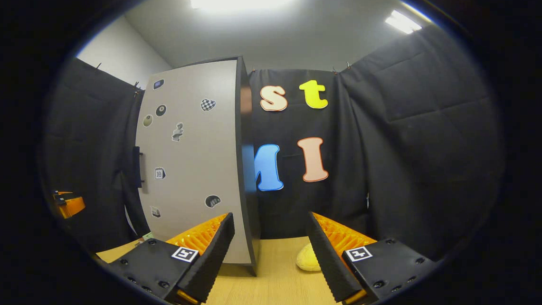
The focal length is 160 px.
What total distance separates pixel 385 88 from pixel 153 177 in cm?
117.1

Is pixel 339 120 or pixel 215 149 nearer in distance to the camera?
pixel 215 149

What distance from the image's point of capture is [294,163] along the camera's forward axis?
884 mm

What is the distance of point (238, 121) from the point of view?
40.0cm

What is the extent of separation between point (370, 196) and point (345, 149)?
37.3cm

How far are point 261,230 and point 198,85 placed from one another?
0.909 meters

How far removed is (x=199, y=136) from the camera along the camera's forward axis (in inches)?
15.66

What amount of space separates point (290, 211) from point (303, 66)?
132.4cm

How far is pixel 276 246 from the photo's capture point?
591 mm

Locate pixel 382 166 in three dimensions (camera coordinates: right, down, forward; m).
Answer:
(0.629, 0.087, 0.683)

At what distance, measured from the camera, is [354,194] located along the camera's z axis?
2.649 ft

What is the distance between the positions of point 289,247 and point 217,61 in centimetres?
93.3

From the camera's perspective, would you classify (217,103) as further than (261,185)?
No

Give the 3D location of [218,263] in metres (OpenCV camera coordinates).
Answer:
(-0.043, 0.104, 0.088)

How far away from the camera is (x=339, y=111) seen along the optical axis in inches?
36.72

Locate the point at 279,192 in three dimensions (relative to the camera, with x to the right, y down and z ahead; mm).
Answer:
(50, 266, 853)

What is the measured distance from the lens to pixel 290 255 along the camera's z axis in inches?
19.42

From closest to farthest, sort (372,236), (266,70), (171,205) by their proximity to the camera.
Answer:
(171,205)
(372,236)
(266,70)

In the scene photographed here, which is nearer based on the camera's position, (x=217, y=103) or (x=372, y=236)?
(x=217, y=103)

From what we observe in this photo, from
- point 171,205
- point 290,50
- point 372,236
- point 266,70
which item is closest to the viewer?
point 171,205

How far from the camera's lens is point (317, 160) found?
2.909ft

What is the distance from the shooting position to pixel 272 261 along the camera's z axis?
0.457 meters

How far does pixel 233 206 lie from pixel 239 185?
0.070 meters
